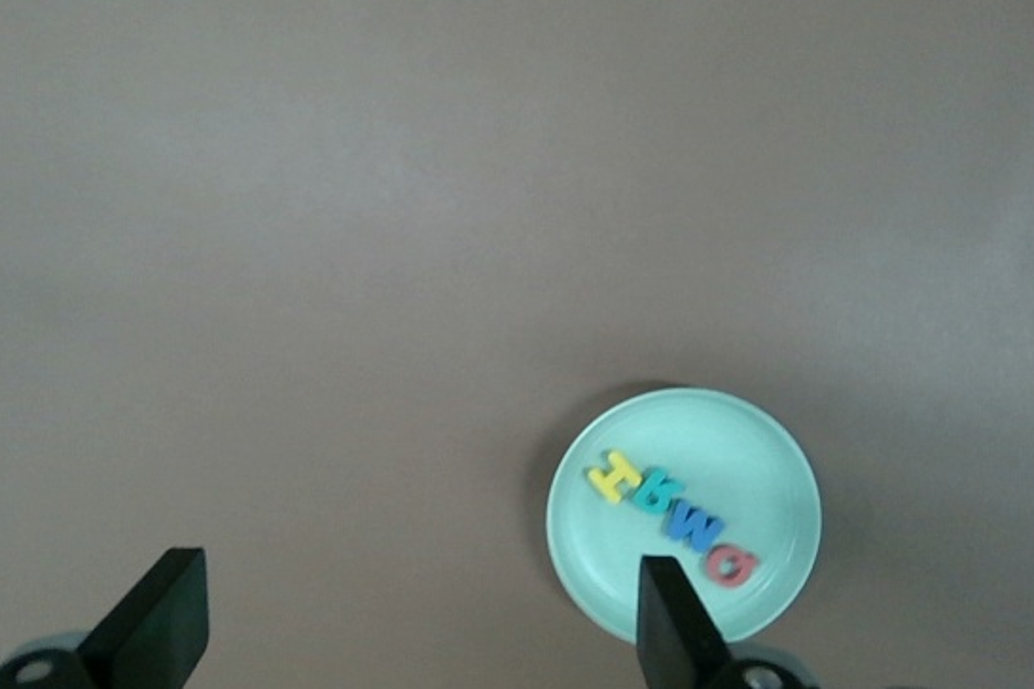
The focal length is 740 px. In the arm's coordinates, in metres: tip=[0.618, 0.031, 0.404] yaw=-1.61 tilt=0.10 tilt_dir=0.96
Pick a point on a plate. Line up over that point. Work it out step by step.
Plate: at (688, 476)
Going straight down, the gripper lands at: (501, 376)
Gap right in the image ≈ 0.141 m
Gap up in the image ≈ -0.077 m
Image right, in the arm's axes = (cos(yaw), sin(yaw)) = (cos(-1.61), sin(-1.61)) = (-0.039, -0.999)
Image up, in the arm's axes = (-sin(yaw), cos(yaw)) = (0.999, -0.039)
Move = gap right · image right + gap up · image up = 0.141 · (-0.039, -0.999) + (-0.077) · (0.999, -0.039) = (-0.082, -0.138) m
Goal = tip + move = (0.618, 0.031) + (-0.082, -0.138) = (0.536, -0.107) m
Distance to move = √((-0.082)² + (-0.138)²) = 0.161 m
Lined up already (within 0.02 m)? 0.161 ≥ 0.02, so no
